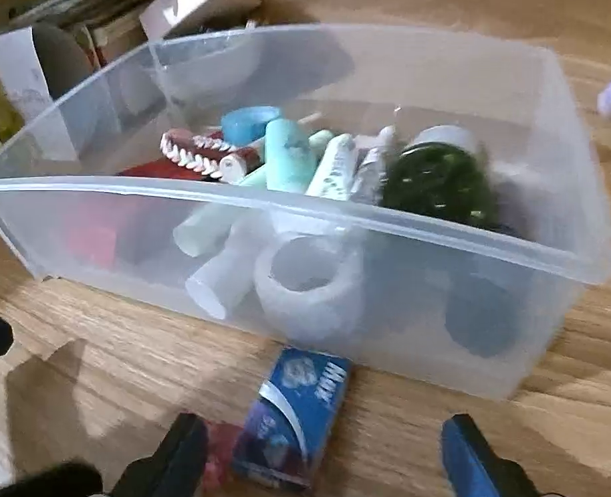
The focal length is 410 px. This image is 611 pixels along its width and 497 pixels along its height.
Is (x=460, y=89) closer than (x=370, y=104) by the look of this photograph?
Yes

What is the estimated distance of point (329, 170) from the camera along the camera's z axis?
170mm

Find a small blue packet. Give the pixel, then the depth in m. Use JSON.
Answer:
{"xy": [293, 427], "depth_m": 0.119}

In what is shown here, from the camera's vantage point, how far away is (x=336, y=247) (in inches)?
3.94

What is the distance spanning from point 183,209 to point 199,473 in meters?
0.07

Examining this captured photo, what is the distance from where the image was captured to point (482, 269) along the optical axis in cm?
8.5

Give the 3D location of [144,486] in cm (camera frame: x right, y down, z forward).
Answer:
(-3.5, 4.8, 7.1)

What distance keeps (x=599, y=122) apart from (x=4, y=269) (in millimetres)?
441

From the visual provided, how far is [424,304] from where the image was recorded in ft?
0.34

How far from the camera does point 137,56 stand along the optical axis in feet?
0.80

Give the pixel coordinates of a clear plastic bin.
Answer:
(263, 203)

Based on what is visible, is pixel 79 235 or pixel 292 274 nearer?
pixel 292 274

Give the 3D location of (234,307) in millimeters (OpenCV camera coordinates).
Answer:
(-26, 21, 146)

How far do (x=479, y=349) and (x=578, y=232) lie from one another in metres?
0.04

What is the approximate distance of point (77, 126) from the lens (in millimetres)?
213

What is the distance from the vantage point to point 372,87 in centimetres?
22.4

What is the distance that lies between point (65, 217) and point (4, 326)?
6.3cm

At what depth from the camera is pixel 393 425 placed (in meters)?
0.12

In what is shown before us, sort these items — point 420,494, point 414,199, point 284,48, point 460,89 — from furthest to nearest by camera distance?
point 284,48
point 460,89
point 414,199
point 420,494
